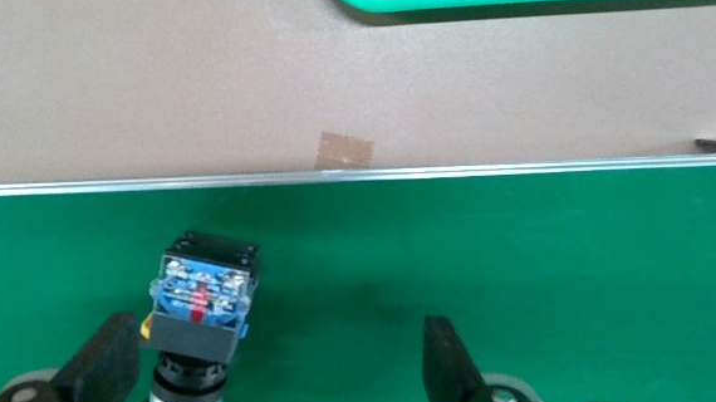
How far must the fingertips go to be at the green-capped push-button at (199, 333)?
From the end effector fingertips to the green-capped push-button at (199, 333) it is 3 cm.
